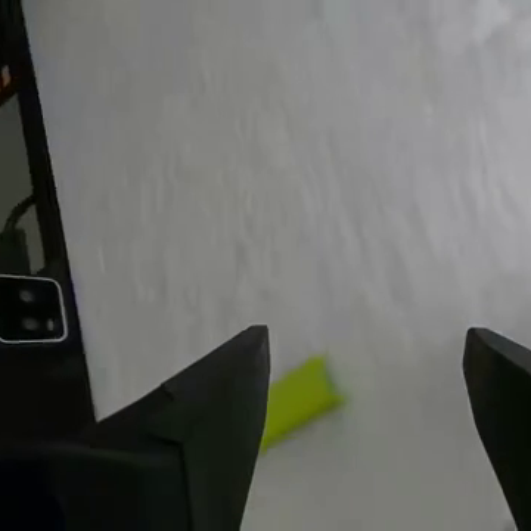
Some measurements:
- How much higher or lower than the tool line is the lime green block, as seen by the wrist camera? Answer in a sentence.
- The tool-frame vertical offset from the gripper line to the lime green block comes out to 0.084 m down.
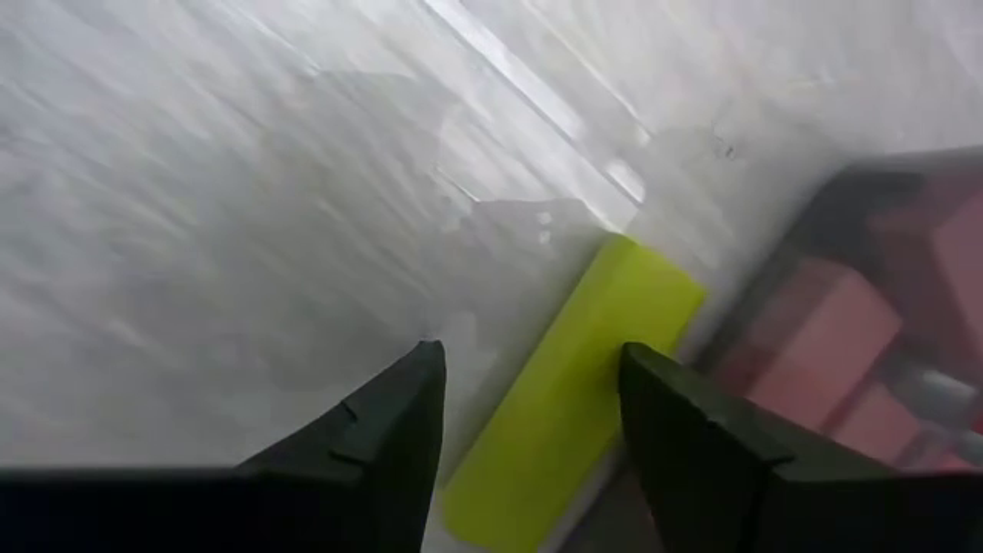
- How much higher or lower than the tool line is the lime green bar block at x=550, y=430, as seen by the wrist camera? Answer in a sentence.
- The tool-frame vertical offset from the gripper line to the lime green bar block comes out to 0.015 m down.
